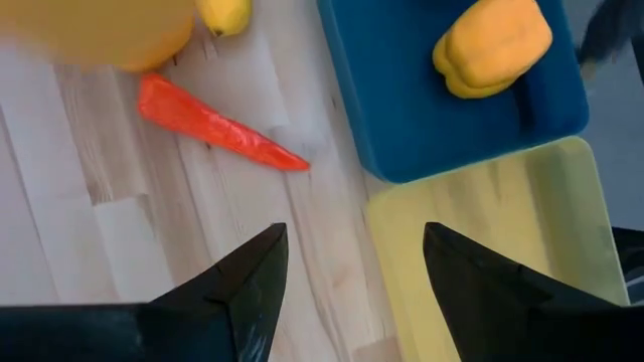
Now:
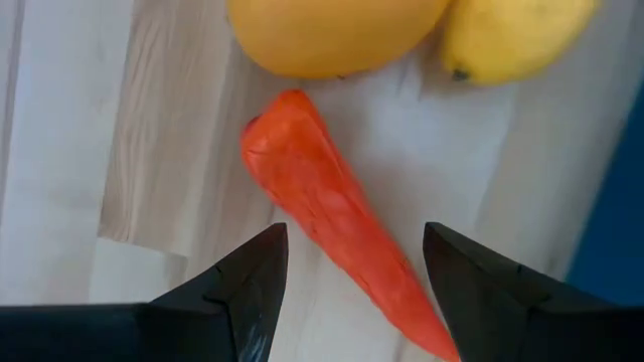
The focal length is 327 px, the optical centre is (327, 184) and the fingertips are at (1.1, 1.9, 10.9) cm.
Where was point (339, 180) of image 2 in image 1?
[192, 101]
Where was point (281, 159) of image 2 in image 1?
[156, 102]
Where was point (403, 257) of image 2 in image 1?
[246, 126]
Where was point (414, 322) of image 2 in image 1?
[276, 158]
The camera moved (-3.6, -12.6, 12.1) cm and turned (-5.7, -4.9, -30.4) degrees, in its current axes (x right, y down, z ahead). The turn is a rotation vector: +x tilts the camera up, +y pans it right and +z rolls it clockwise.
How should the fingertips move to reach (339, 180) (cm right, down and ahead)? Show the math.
Match in image 1: (192, 101)
Lens distortion: small
With the camera's turn undone = (192, 101) rotated by (5.7, 4.9, 30.4) degrees = (287, 18)
Disparity in y = 18 - 180 = -162 px
Pixels from centre = 18 - 184 = -166 px
Depth = (focal length * move down - pixels from centre * move ahead) / disparity = (327 * (-12.6) - (-166) * 12.1) / (-162) = (-4120.2 - (-2008.6)) / (-162) = -2111.6 / (-162) = 13.0 cm
Right of the camera = (x - centre x) * depth / focal length = (339 - 327) * 13.0 / 327 = 0.5 cm
Down from the camera = (y - centre y) * depth / focal length = (180 - 184) * 13.0 / 327 = -0.2 cm
Offset = (right, down, depth) - fingertips = (0.5, -0.2, 13.0) - (1.1, 1.9, 10.9) = (-0.6, -2.1, 2.1) cm
If I closed now, would that point be between the fingertips? no
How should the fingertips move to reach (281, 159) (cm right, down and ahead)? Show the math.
Match in image 1: (156, 102)
Lens distortion: small
With the camera's turn undone = (156, 102) rotated by (5.7, 4.9, 30.4) degrees = (256, 1)
Disparity in y = 1 - 159 = -158 px
Pixels from centre = 1 - 184 = -183 px
Depth = (focal length * move down - pixels from centre * move ahead) / disparity = (327 * (-12.6) - (-183) * 12.1) / (-158) = (-4120.2 - (-2214.3)) / (-158) = -1905.9 / (-158) = 12.1 cm
Right of the camera = (x - centre x) * depth / focal length = (281 - 327) * 12.1 / 327 = -1.7 cm
Down from the camera = (y - centre y) * depth / focal length = (159 - 184) * 12.1 / 327 = -0.9 cm
Offset = (right, down, depth) - fingertips = (-1.7, -0.9, 12.1) - (1.1, 1.9, 10.9) = (-2.8, -2.8, 1.2) cm
If I closed now, would that point be between the fingertips? no
